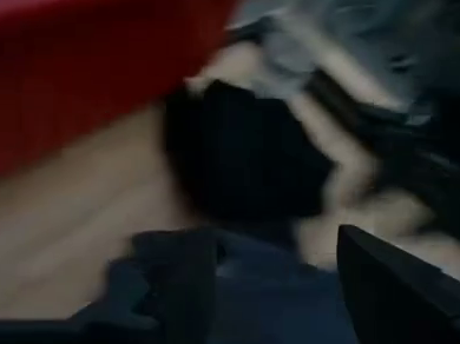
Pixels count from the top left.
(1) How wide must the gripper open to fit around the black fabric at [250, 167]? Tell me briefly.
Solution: 212 millimetres, roughly.
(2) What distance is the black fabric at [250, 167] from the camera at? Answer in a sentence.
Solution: It's 487 millimetres away.
